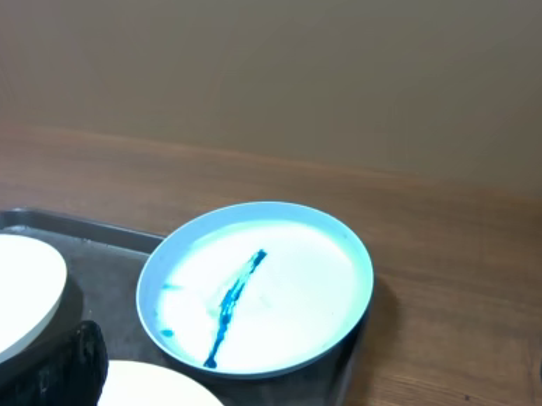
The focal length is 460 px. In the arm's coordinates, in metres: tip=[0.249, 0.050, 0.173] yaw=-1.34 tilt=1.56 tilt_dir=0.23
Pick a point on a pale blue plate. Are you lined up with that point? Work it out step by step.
Pale blue plate: at (255, 287)
Going straight down, the gripper lands: below the picture
Error right in the picture ≈ -0.049 m
Error up in the picture ≈ 0.224 m
Picture right, in the arm's axes = (cos(yaw), sin(yaw)) = (cos(-1.34), sin(-1.34)) = (0.229, -0.973)
Picture up, in the arm's axes = (-sin(yaw), cos(yaw)) = (0.973, 0.229)
Move = error right × picture right + error up × picture up = -0.049 × (0.229, -0.973) + 0.224 × (0.973, 0.229) = (0.207, 0.099) m
New position = tip + move = (0.249, 0.050) + (0.207, 0.099) = (0.456, 0.149) m
Length of the move = √(0.207² + 0.099²) = 0.229 m
Lined up (within 0.02 m)? 0.229 ≥ 0.02, so no
